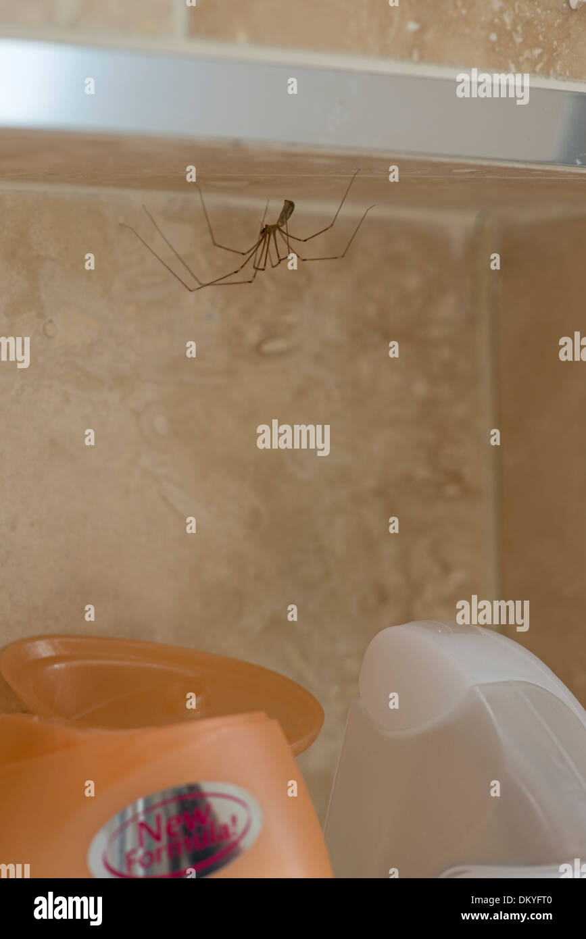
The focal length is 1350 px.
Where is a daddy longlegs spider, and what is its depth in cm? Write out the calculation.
Pixel: (255, 249)
Opposite edges: (158, 260), (361, 224)
Span in pixels = √((361 - 158)² + (260 - 224)²) = 206 px
Physical span ≈ 5.3 cm
Distance from the camera = focal length × physical span / span in pixels = 1350 × 5.3 / 206 = 34.7 cm
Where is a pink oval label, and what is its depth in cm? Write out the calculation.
Pixel: (178, 833)
Opposite edges: (87, 857), (260, 810)
Span in pixels = √((260 - 87)² + (857 - 810)²) = 179 px
Physical span ≈ 3.3 cm
Distance from the camera = focal length × physical span / span in pixels = 1350 × 3.3 / 179 = 24.9 cm
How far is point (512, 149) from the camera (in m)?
0.27
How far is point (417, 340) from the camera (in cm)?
36.7
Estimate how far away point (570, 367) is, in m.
0.34
